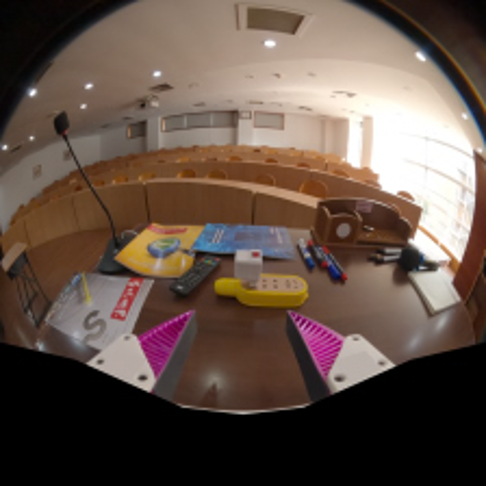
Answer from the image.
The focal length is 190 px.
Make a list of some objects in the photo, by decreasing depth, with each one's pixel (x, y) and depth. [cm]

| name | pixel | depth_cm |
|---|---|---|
| wooden auditorium chair | [120, 178] | 318.4 |
| wooden auditorium chair | [220, 174] | 287.2 |
| wooden auditorium chair | [265, 178] | 248.1 |
| wooden auditorium chair | [311, 187] | 239.7 |
| blue booklet | [274, 241] | 56.3 |
| wooden desk organizer | [339, 220] | 51.8 |
| marker pen | [315, 250] | 50.8 |
| yellow booklet | [159, 250] | 49.7 |
| black remote control | [207, 263] | 43.9 |
| black gooseneck microphone | [109, 263] | 40.3 |
| yellow power strip | [272, 289] | 34.3 |

